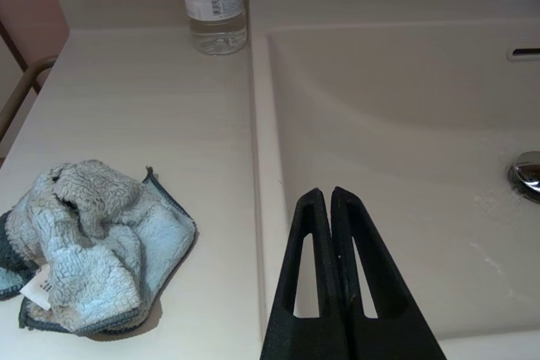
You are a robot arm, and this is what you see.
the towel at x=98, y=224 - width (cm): 14.3
